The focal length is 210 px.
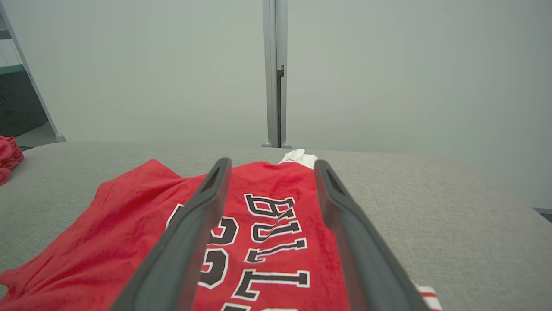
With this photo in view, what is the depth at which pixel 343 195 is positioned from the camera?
0.084 m

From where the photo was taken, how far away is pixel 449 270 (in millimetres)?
196

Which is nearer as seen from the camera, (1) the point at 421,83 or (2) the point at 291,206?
(2) the point at 291,206

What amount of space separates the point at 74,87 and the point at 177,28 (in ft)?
1.716

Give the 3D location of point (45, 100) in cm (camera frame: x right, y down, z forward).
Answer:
(-97.3, -22.4, 84.1)

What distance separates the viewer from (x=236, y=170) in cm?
28.6

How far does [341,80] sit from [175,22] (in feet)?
1.746

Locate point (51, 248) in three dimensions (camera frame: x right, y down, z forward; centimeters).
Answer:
(-24.1, 10.2, 21.2)

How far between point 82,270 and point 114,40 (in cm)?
77.8

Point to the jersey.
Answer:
[130,224]

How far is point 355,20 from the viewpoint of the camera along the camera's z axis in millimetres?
554

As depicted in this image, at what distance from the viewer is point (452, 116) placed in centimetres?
61.6

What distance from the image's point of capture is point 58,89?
2.644ft

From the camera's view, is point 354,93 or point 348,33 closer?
point 348,33

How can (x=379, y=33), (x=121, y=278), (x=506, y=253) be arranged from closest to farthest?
(x=121, y=278) → (x=506, y=253) → (x=379, y=33)

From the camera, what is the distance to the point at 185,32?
639 mm

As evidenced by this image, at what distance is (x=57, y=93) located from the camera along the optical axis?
0.816 m

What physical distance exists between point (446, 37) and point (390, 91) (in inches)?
7.23
